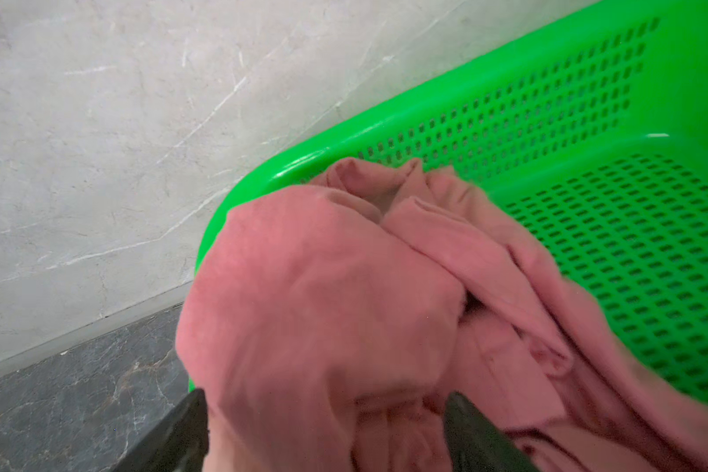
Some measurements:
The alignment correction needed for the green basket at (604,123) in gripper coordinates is 20.5 centimetres right and 5.8 centimetres up.
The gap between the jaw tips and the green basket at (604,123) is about 26.8 centimetres.
